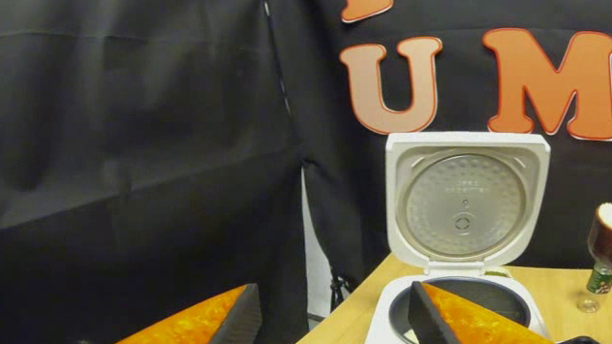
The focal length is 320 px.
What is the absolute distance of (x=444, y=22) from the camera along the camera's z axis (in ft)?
2.298

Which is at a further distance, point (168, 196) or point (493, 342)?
point (168, 196)

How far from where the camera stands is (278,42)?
1.088 metres

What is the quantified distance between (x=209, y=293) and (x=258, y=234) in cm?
27.5

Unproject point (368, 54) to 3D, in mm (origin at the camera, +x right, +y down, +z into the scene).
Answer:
(192, -419, 897)

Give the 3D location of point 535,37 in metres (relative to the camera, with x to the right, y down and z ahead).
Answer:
(0.559, -0.380, 0.541)

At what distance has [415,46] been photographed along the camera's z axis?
77.9 cm

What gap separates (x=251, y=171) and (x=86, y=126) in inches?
20.42

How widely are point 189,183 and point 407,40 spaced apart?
0.755 m

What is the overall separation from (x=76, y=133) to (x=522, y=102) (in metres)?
1.030

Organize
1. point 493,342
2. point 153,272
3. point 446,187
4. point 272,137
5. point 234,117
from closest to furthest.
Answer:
point 493,342 → point 446,187 → point 153,272 → point 234,117 → point 272,137

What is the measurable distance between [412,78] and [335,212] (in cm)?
63.2

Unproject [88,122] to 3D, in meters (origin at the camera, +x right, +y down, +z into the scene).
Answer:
(-0.475, -0.117, 0.545)

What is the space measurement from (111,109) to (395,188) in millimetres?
622

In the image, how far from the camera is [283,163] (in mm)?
1083

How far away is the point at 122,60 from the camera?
60.5 cm

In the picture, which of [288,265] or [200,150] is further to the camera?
[288,265]

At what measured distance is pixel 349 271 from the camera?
1238mm

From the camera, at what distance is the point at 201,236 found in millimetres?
792

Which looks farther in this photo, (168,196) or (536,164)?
(168,196)

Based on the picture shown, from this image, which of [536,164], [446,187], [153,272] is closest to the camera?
[536,164]

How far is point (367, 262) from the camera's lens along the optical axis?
1222mm

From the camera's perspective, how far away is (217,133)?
0.852m
